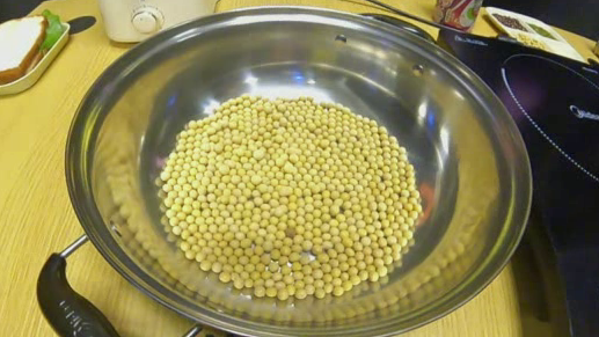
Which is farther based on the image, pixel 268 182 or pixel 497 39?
pixel 497 39

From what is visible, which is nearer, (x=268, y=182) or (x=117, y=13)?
(x=268, y=182)

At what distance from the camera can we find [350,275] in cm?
20.0

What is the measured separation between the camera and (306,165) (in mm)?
249

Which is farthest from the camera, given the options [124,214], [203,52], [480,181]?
[203,52]

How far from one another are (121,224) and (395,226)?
0.16m

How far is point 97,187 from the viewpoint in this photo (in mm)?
167

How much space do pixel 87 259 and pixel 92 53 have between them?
0.28 m

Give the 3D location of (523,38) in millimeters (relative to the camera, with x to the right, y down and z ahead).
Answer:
(335, -213, 440)

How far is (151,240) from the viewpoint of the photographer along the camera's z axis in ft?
0.60

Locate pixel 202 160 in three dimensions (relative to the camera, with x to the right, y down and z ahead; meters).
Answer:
(-0.065, -0.006, 0.241)

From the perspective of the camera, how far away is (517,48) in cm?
32.8

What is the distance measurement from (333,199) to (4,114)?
32.2 centimetres

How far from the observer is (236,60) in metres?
0.27

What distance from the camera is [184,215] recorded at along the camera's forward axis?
0.21m

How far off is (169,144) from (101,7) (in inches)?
8.82

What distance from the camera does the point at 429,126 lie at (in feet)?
0.85
